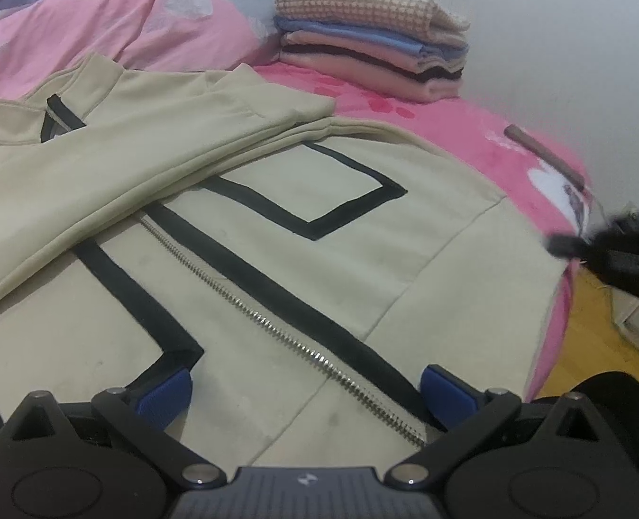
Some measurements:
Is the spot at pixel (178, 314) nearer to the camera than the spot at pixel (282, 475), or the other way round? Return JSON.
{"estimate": "spot at pixel (282, 475)"}
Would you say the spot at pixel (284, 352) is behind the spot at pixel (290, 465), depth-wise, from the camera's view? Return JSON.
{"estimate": true}
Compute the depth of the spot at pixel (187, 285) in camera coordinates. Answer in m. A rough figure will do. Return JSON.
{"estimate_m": 0.18}
